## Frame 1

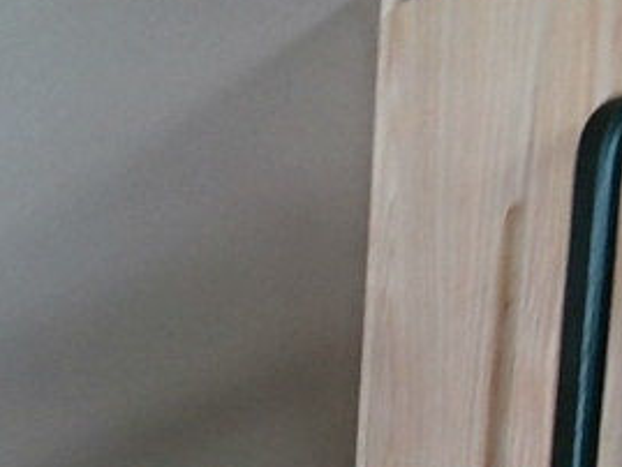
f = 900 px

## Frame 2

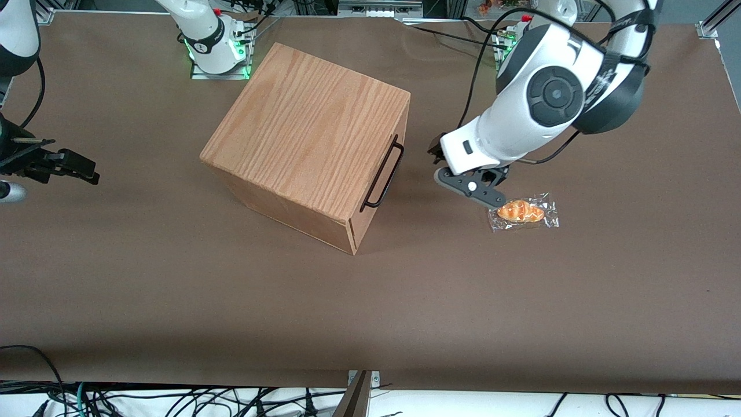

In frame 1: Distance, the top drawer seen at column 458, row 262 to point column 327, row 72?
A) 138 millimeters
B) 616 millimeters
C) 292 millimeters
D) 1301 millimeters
A) 138 millimeters
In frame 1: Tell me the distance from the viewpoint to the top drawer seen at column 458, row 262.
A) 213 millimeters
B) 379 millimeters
B) 379 millimeters
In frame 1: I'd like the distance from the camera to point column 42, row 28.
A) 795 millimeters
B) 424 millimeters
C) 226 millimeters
B) 424 millimeters
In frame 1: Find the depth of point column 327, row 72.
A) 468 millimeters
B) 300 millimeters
A) 468 millimeters
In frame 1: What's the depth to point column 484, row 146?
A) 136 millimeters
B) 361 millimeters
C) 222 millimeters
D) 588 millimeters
B) 361 millimeters
